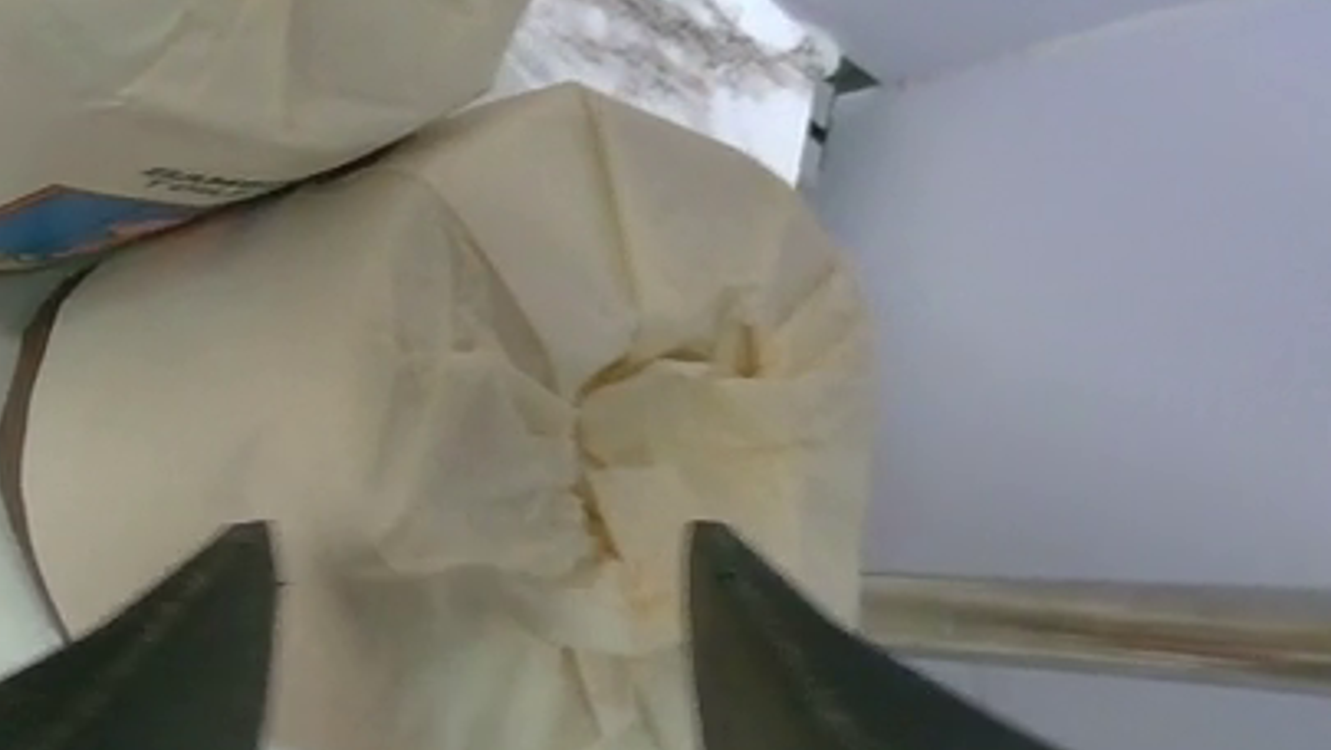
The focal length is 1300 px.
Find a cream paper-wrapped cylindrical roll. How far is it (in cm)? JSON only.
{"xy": [524, 347], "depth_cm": 17.0}
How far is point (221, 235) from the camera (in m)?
0.207
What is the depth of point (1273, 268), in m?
0.416
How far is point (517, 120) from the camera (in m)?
0.176
